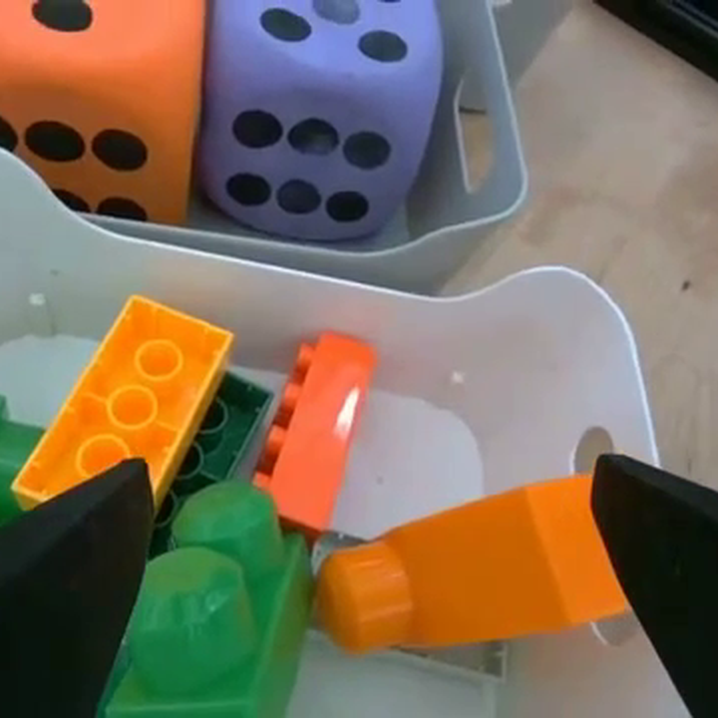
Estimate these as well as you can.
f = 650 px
If a robot asked for the item further right, in the camera's view, chose wrongly, which did it take, the orange die at (58,78) or the small green brick at (232,419)?
Options: the small green brick | the orange die
the orange die
If I put my fingers on the left side of the orange die at (58,78), from the camera's view, are they between the orange die at (58,78) and the purple die at (326,66)?
Options: yes | no
no
If the small green brick at (232,419) were slid sideways to the farther side edge of the photo, which edge would it reach, right or left?
Options: left | right
right
